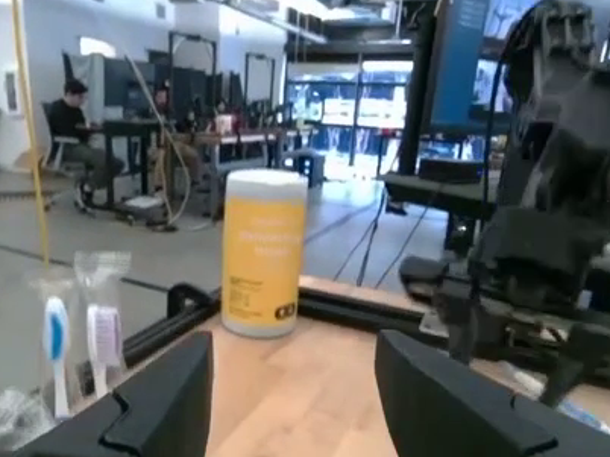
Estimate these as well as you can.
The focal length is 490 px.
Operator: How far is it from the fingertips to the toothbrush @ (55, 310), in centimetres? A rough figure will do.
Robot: 18
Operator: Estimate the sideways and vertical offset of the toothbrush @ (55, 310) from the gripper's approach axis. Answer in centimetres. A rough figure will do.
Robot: left: 11, down: 5
